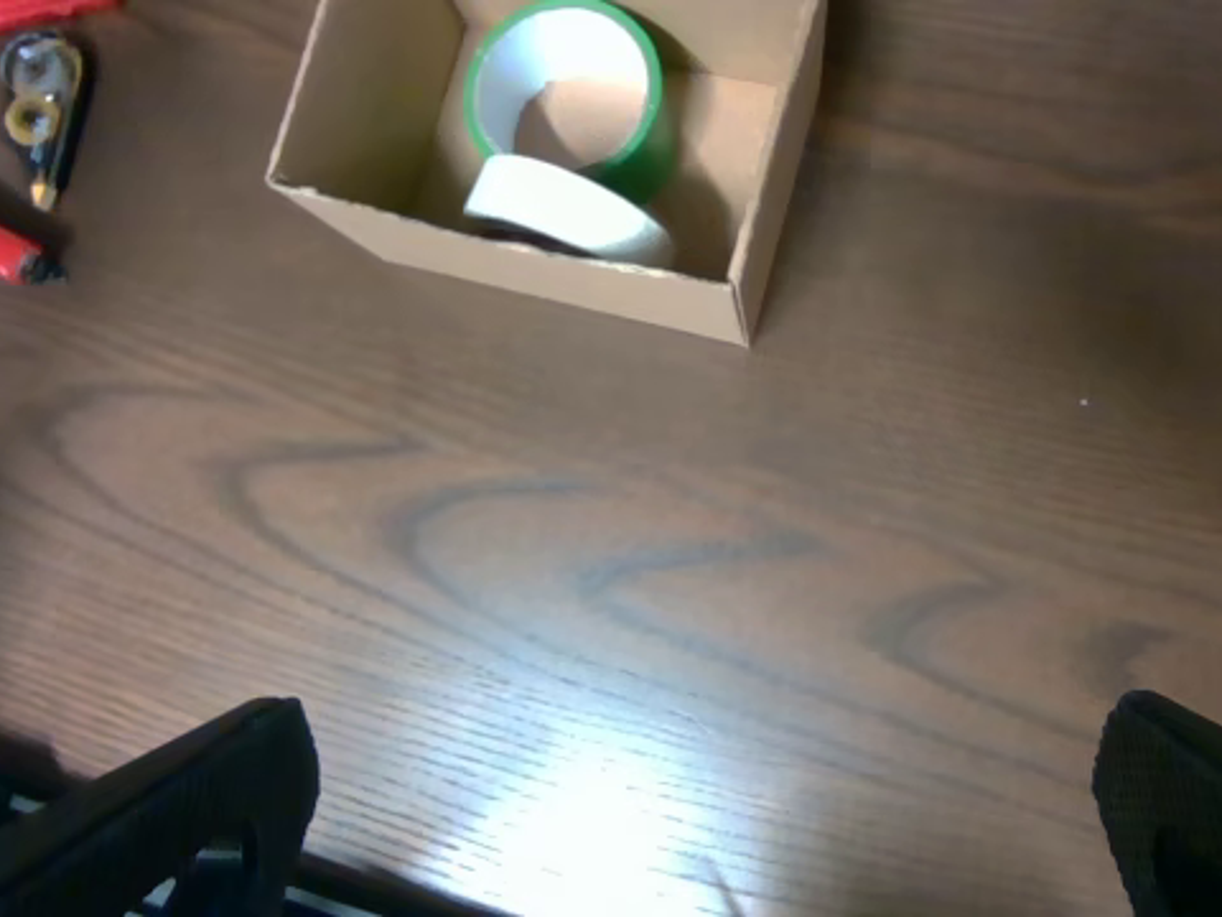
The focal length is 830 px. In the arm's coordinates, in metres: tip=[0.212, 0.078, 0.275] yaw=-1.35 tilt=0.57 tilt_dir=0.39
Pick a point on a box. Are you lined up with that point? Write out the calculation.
Box: at (378, 161)
Spot straight below the gripper: (768, 613)
Gap right in the image ≈ -0.176 m
Gap up in the image ≈ 0.205 m
Image right, in the arm's axes = (cos(yaw), sin(yaw)) = (cos(-1.35), sin(-1.35)) = (0.219, -0.976)
Image up, in the arm's axes = (-sin(yaw), cos(yaw)) = (0.976, 0.219)
Move = gap right * image right + gap up * image up = -0.176 * (0.219, -0.976) + 0.205 * (0.976, 0.219) = (0.162, 0.217) m
Target = tip + move = (0.212, 0.078) + (0.162, 0.217) = (0.374, 0.295) m
Distance to move = sqrt(0.162^2 + 0.217^2) = 0.271 m
Lined up (within 0.02 m)? 0.271 >= 0.02, so no
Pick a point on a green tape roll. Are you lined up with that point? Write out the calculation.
Green tape roll: at (596, 47)
Spot straight below the gripper: (768, 613)
Gap right in the image ≈ -0.079 m
Gap up in the image ≈ 0.267 m
Image right, in the arm's axes = (cos(yaw), sin(yaw)) = (cos(-1.35), sin(-1.35)) = (0.219, -0.976)
Image up, in the arm's axes = (-sin(yaw), cos(yaw)) = (0.976, 0.219)
Move = gap right * image right + gap up * image up = -0.079 * (0.219, -0.976) + 0.267 * (0.976, 0.219) = (0.243, 0.136) m
Target = tip + move = (0.212, 0.078) + (0.243, 0.136) = (0.455, 0.214) m
Distance to move = sqrt(0.243^2 + 0.136^2) = 0.278 m
Lined up (within 0.02 m)? 0.278 >= 0.02, so no
